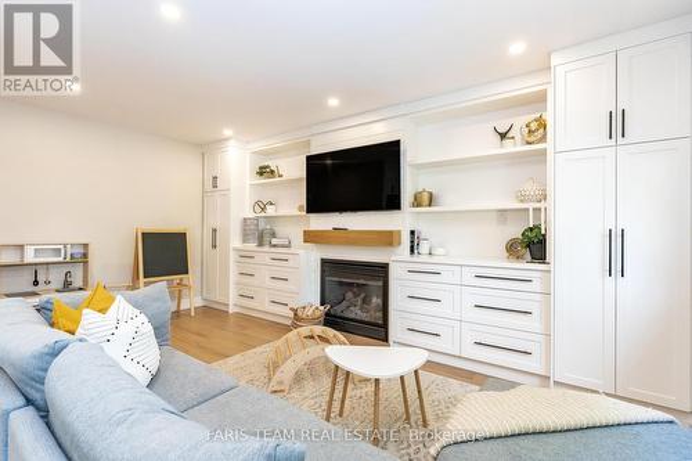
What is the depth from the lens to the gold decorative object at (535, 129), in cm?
284.2
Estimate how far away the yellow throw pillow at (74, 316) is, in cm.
149.2
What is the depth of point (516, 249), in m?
3.07
